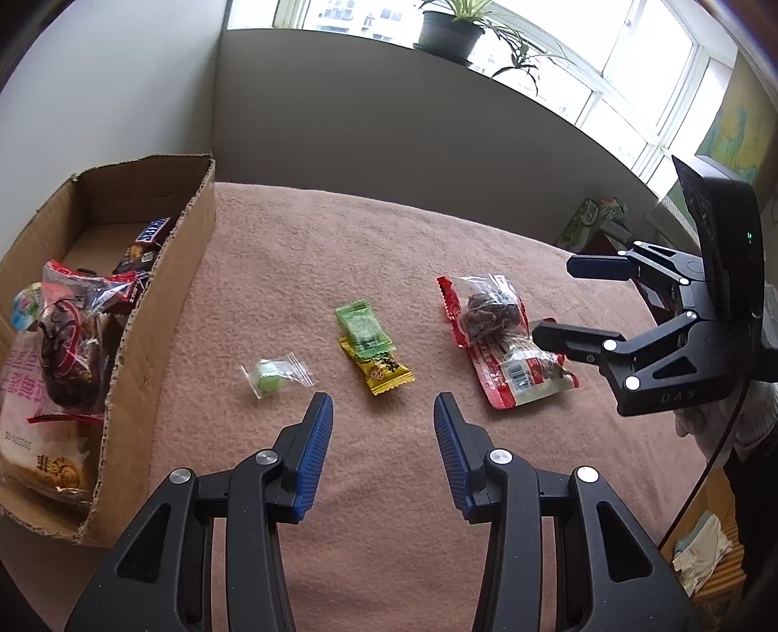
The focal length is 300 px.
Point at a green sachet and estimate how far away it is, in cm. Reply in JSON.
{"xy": [368, 341], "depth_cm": 18.6}
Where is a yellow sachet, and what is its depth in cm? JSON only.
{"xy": [384, 374], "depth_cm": 17.2}
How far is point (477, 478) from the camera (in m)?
0.07
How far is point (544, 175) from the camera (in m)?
0.71
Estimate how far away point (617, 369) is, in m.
0.11
